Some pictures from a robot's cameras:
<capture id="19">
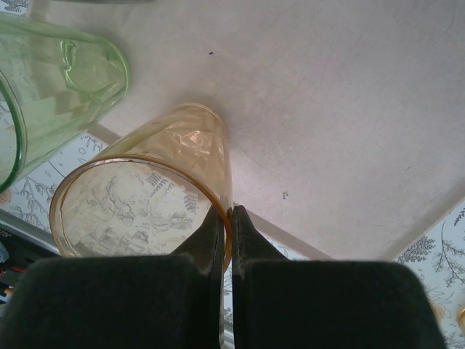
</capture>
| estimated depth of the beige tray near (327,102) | 9.2 inches |
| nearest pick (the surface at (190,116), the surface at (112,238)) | the surface at (112,238) |
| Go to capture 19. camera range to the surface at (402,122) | 9.3 inches |
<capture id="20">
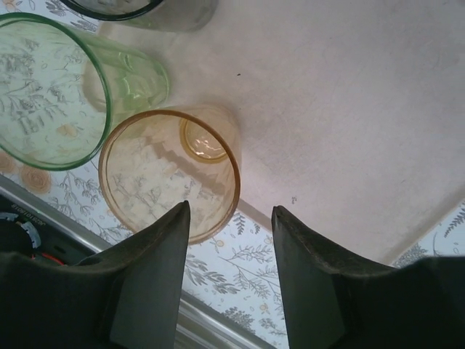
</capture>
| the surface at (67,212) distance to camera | 13.7 inches |
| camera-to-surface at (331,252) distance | 3.3 inches |
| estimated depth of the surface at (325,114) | 10.8 inches |
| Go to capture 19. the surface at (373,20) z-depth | 8.1 inches |
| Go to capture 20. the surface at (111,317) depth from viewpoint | 2.4 inches |
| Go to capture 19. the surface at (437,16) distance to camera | 8.0 inches |
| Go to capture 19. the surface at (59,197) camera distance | 4.9 inches |
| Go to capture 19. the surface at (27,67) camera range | 4.7 inches |
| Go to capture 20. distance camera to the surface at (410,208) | 11.7 inches |
